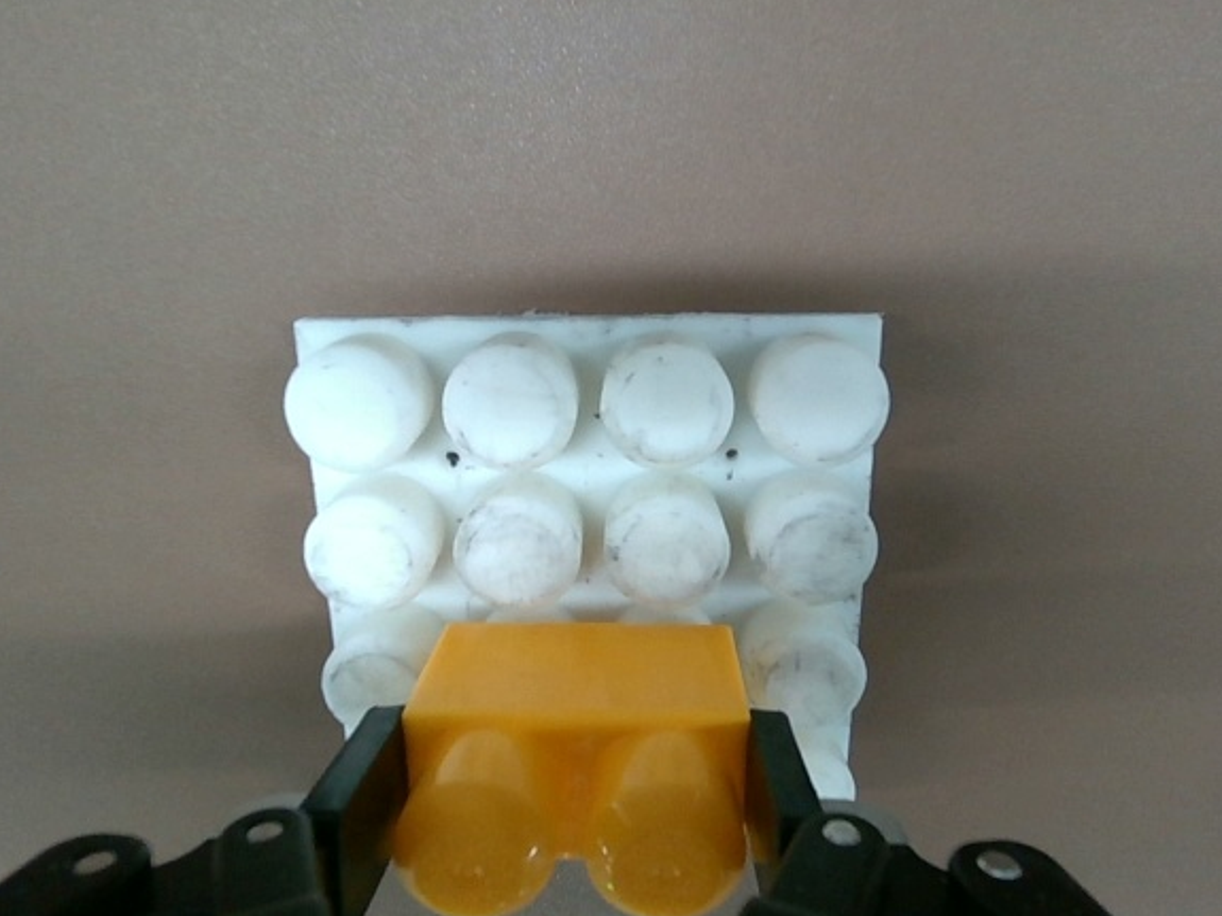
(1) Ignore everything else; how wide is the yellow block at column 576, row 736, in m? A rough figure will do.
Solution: Approx. 0.06 m
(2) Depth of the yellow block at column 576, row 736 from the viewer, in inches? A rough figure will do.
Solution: Approx. 5 in
